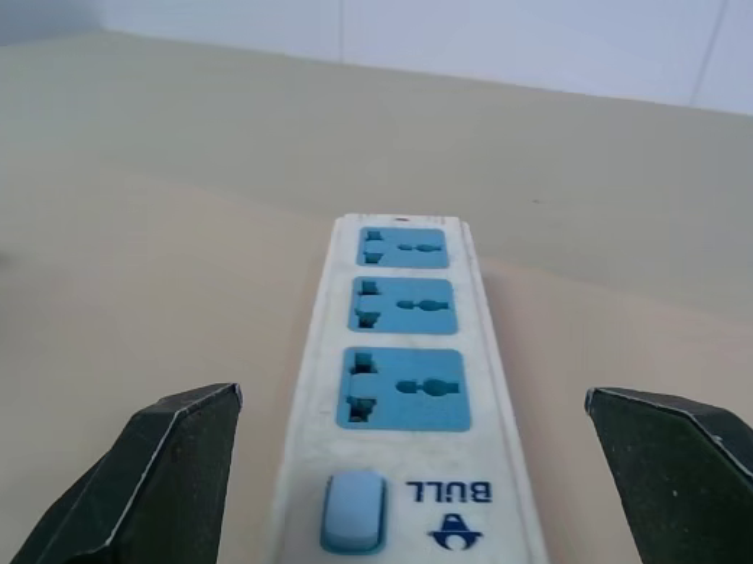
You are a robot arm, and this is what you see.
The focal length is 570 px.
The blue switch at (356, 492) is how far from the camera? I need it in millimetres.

128 millimetres

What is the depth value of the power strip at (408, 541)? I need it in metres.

0.121 metres

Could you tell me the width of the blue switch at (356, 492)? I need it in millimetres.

13 millimetres

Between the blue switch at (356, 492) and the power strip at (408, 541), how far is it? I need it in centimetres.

1.6 centimetres

